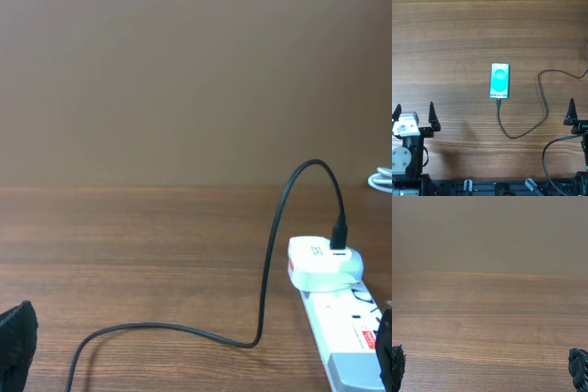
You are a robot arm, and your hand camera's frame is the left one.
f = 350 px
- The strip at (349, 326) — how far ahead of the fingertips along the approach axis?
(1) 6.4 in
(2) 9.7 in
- (1) 6.4 in
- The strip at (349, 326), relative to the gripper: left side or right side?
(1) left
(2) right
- (2) right
